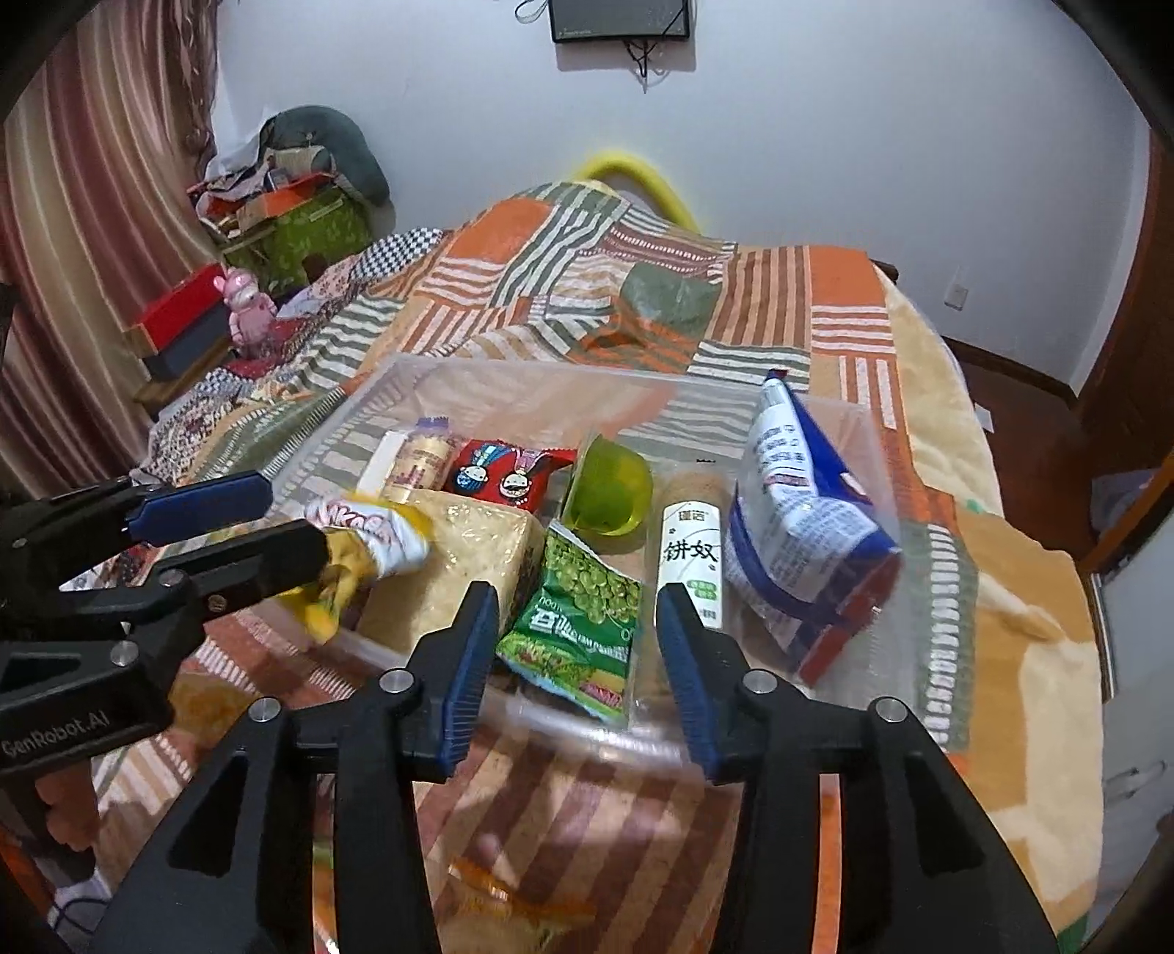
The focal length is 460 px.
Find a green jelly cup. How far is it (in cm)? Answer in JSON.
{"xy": [612, 489], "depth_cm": 16.8}
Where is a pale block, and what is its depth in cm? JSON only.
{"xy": [456, 558], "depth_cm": 13.5}
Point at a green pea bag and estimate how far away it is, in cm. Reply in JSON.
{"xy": [587, 610], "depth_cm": 13.1}
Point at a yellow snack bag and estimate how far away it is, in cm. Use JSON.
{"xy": [368, 544], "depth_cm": 12.0}
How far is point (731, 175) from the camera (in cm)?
88.8
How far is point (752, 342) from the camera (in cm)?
36.9
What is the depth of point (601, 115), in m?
0.842
